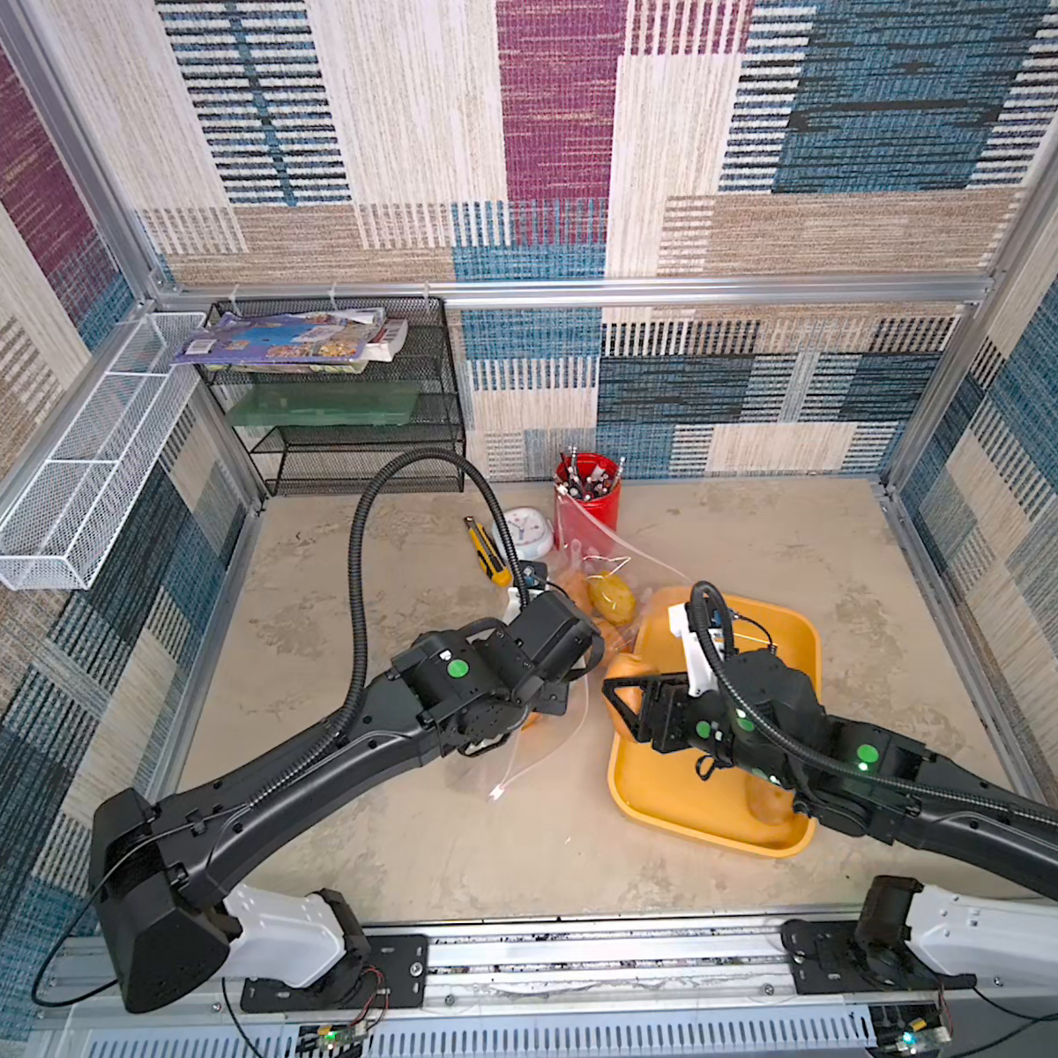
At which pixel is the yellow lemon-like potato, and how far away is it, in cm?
(613, 599), 95.9 cm
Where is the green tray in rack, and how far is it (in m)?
(330, 404), 0.983 m
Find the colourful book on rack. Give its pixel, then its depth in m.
(323, 339), 0.832 m
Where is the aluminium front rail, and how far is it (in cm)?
(674, 988), 74.2 cm
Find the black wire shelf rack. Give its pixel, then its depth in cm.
(339, 395), 105.8 cm
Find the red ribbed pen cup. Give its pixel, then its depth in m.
(587, 485), 1.013 m
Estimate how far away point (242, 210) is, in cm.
86.7
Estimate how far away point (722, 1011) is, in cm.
73.3
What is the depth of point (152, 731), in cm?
94.8
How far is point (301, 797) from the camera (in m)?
0.436
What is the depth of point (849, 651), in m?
1.013
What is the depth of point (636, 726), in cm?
65.1
